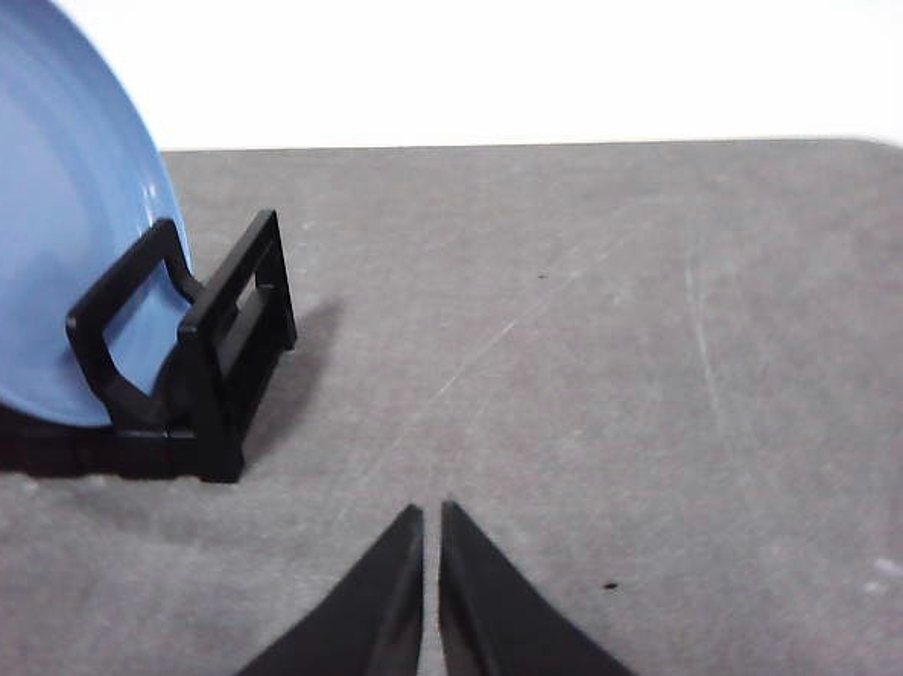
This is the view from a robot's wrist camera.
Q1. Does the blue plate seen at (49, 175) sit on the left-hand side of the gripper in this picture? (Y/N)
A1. Y

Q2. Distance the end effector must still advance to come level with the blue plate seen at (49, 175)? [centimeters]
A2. about 23.1 cm

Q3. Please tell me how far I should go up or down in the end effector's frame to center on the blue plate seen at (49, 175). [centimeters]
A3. 3.7 cm up

